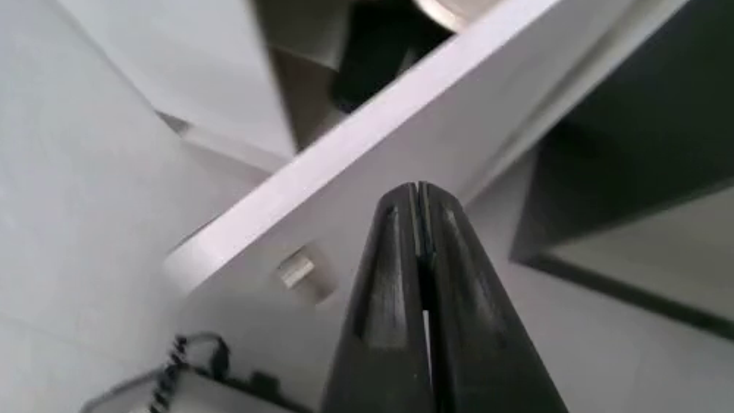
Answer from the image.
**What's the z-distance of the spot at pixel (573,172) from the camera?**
about 31.5 inches

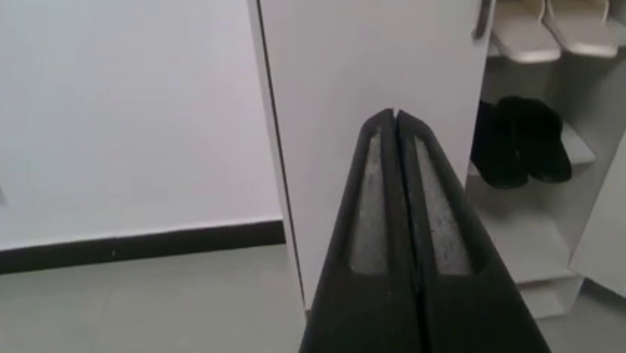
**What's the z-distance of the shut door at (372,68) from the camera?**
about 18.0 inches

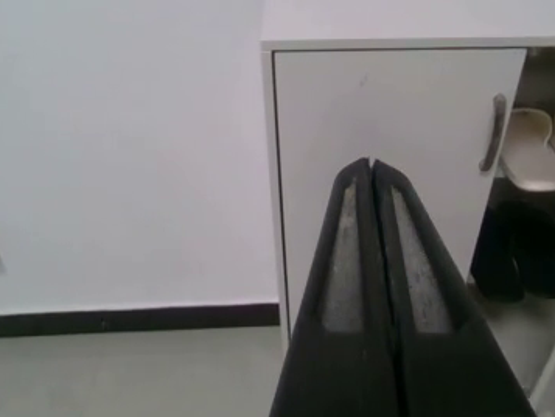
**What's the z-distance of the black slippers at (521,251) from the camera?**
about 27.7 inches

